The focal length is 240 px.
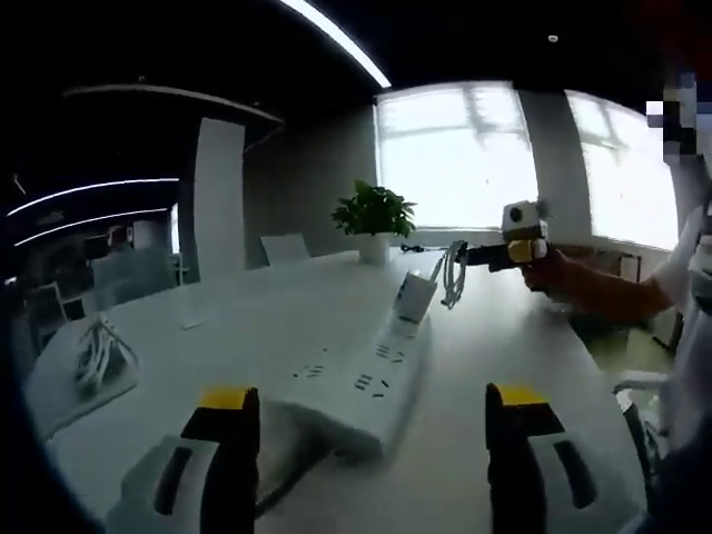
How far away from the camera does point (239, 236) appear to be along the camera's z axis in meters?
2.551

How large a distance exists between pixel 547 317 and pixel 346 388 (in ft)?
1.054

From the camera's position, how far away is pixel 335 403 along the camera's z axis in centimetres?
12.5

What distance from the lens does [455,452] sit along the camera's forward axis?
0.106 metres

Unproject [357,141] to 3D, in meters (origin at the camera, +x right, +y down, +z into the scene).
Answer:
(-0.098, -1.625, 2.452)

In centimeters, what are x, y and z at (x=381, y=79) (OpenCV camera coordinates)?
(15.1, -201.1, 173.8)

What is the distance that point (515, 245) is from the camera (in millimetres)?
238

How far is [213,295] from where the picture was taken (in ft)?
1.805

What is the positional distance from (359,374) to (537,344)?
0.212 m

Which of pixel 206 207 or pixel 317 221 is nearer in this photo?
pixel 206 207

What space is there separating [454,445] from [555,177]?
265.8cm

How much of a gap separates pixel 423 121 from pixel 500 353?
2.724 metres

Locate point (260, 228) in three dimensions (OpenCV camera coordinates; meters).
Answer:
(-1.617, -0.782, 3.324)

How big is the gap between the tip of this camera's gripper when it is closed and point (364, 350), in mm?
67

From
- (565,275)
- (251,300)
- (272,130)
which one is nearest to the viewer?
(565,275)

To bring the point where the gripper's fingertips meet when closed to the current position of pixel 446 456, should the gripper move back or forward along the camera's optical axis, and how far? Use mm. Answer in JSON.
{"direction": "back", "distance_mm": 20}

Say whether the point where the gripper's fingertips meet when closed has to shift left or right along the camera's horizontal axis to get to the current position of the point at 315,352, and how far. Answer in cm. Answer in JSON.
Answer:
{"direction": "left", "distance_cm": 5.4}

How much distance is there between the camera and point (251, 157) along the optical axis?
3.177 metres

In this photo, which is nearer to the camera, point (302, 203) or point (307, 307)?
point (307, 307)

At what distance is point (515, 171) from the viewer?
1.864 m

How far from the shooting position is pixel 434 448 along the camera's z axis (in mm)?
113

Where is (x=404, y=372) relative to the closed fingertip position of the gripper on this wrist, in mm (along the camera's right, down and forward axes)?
(32, 20, 45)

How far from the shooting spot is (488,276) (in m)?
0.602

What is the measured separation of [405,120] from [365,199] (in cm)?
198.2

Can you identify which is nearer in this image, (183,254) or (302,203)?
(183,254)

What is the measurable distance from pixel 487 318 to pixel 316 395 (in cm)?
27.5

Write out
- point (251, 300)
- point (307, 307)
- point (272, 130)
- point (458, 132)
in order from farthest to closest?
point (272, 130) → point (458, 132) → point (251, 300) → point (307, 307)
